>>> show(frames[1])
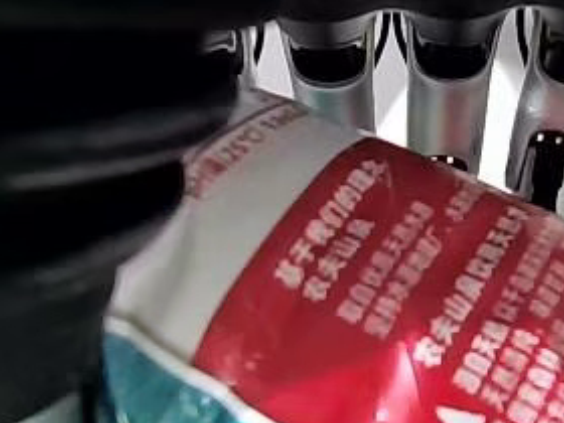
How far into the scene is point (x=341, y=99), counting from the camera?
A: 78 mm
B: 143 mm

B

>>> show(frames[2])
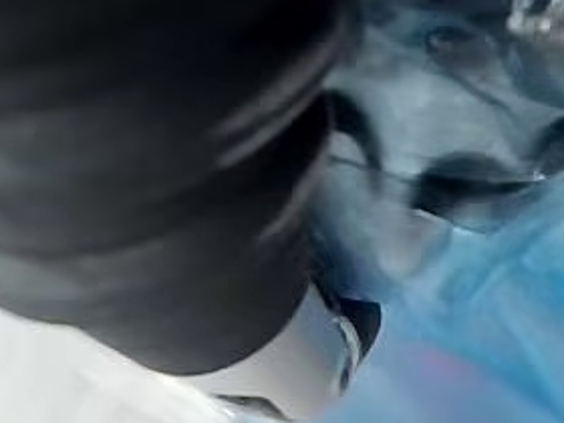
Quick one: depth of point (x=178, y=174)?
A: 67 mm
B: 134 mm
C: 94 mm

A

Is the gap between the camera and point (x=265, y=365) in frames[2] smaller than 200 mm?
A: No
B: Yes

B

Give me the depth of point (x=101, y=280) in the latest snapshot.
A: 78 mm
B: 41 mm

A

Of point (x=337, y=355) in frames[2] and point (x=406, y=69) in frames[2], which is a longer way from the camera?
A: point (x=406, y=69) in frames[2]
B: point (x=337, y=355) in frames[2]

B

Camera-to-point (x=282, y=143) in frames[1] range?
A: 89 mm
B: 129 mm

A

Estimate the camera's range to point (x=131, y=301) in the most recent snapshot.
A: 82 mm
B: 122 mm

A

